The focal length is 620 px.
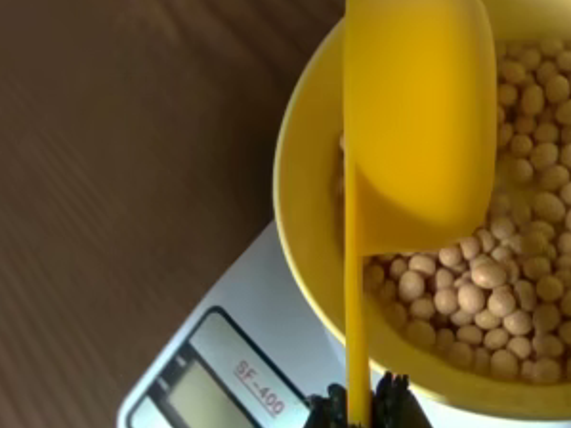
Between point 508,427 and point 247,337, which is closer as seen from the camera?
point 508,427

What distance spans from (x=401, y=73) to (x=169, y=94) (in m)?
0.193

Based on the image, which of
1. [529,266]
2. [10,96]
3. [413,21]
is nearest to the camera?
[413,21]

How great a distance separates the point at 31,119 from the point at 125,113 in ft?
0.191

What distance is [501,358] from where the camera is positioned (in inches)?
5.71

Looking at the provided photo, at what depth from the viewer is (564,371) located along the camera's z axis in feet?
0.461

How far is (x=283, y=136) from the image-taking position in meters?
0.156

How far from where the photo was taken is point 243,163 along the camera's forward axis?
0.868 feet

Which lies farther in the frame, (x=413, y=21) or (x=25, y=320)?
(x=25, y=320)

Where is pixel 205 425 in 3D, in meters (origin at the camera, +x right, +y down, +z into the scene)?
(-0.026, 0.070, 0.208)

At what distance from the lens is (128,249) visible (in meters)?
0.272

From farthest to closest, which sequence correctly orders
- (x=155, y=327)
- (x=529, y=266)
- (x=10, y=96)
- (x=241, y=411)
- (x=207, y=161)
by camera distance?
(x=10, y=96), (x=207, y=161), (x=155, y=327), (x=241, y=411), (x=529, y=266)

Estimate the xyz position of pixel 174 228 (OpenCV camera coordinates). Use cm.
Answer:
(-4.6, 0.6, 26.7)

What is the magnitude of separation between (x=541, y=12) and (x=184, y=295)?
0.166 meters

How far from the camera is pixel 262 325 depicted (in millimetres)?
208

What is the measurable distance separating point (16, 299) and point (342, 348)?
6.65 inches

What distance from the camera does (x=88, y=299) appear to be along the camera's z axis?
272mm

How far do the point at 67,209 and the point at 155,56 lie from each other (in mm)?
84

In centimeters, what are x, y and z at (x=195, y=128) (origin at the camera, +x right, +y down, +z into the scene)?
(-3.9, -3.8, 28.2)

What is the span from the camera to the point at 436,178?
122 mm

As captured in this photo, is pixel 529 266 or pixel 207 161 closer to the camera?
pixel 529 266

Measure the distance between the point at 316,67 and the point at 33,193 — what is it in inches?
7.75

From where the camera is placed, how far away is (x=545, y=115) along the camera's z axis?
16.7 centimetres
